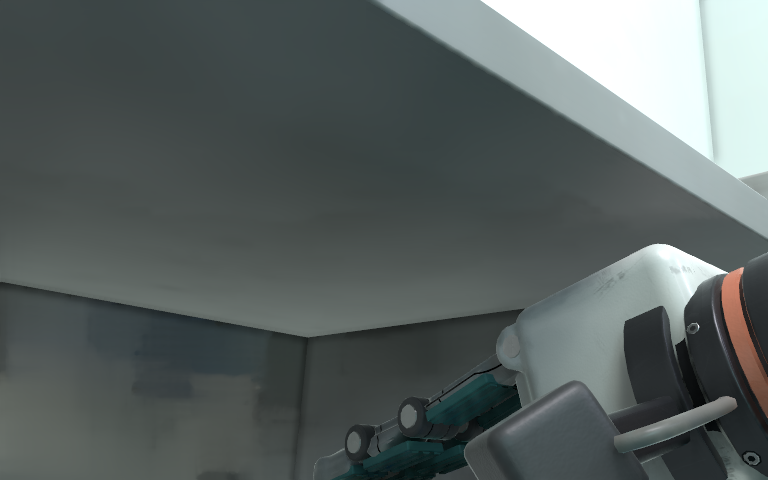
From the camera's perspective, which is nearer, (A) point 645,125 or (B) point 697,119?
(A) point 645,125

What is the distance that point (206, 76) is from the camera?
0.512 feet

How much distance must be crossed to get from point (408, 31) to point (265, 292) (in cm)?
27.7

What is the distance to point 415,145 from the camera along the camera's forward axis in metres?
0.18

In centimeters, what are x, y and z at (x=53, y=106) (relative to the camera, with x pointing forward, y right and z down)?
(17.6, -9.0, -3.6)

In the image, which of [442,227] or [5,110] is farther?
[442,227]

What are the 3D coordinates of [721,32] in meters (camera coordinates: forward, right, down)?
(1.315, 0.686, -0.422)

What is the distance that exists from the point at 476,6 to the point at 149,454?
40.9 cm

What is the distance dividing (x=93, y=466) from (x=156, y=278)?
151 millimetres

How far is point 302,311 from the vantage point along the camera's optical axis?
44.1cm

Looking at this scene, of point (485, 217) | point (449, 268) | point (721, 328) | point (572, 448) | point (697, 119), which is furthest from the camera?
point (697, 119)

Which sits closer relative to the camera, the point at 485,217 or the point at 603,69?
the point at 485,217

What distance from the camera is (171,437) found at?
46.3cm

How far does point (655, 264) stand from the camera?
17.9cm

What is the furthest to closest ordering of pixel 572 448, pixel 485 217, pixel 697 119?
pixel 697 119
pixel 485 217
pixel 572 448

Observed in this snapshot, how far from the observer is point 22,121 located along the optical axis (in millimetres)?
187

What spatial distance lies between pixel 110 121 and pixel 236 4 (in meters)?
0.07

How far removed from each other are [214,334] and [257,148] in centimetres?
33.5

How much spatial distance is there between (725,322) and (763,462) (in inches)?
1.29

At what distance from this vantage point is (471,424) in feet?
0.83

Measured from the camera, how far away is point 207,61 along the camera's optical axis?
150 mm

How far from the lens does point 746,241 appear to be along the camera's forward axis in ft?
0.80

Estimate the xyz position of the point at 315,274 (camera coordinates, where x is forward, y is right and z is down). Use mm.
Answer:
(338, -36, 18)
